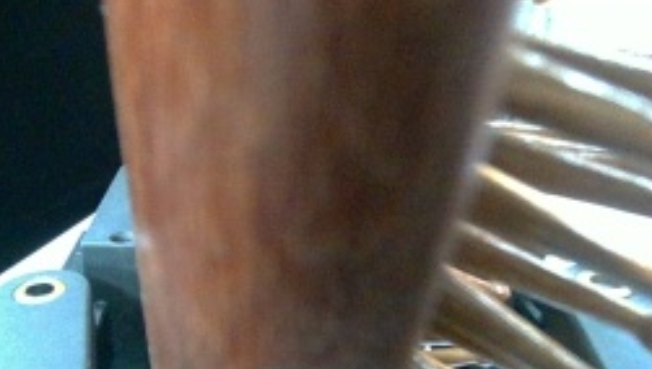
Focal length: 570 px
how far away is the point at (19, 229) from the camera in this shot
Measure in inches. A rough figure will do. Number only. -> 46
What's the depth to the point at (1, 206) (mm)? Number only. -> 1138
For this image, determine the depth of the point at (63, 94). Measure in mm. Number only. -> 1154
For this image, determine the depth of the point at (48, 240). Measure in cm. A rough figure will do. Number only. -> 123
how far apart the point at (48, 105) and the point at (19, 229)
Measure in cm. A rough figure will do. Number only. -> 29
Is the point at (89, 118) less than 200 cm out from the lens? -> Yes
